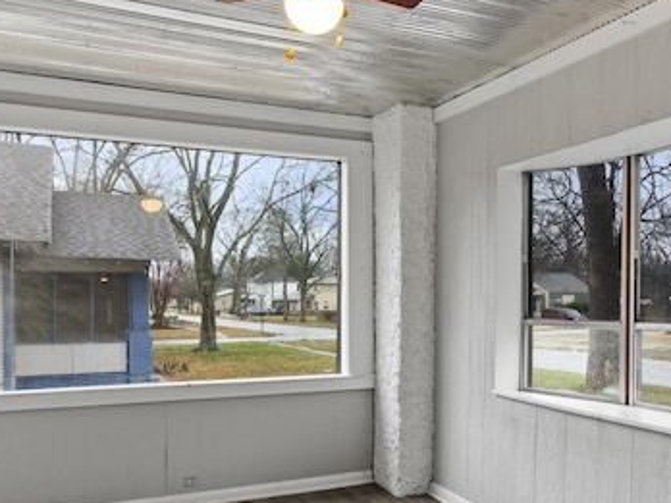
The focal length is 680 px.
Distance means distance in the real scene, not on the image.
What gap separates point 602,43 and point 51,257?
3508 mm

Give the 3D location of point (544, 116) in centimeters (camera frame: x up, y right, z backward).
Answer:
(74, 116, -368)

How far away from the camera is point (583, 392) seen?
368 centimetres

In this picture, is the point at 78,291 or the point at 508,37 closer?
the point at 508,37

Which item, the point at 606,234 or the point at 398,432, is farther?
the point at 398,432

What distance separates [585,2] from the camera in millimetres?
2984

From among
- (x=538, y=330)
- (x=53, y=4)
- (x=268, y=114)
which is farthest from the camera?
(x=268, y=114)

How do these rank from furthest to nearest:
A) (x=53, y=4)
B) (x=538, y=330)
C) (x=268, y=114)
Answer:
(x=268, y=114) > (x=538, y=330) > (x=53, y=4)

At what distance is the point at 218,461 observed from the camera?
467 centimetres

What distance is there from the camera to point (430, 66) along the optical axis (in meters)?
3.95

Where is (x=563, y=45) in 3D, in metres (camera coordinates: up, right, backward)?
(1.07, 1.19, -3.48)

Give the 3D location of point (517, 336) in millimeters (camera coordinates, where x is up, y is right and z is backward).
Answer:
(-523, 1125, -4079)

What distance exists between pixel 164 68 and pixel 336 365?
2373 mm

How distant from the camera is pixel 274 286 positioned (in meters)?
5.02

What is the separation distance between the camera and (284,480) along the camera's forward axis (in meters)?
4.80

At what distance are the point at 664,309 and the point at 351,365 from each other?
242cm

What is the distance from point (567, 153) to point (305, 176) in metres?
2.14

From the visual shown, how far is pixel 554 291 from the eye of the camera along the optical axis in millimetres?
3921

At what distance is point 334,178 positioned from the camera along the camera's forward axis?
517cm

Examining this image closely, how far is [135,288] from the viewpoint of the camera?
4.69 meters

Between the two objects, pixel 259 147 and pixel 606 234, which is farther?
pixel 259 147

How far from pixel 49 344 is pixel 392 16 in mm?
2948

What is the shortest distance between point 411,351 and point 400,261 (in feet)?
2.09
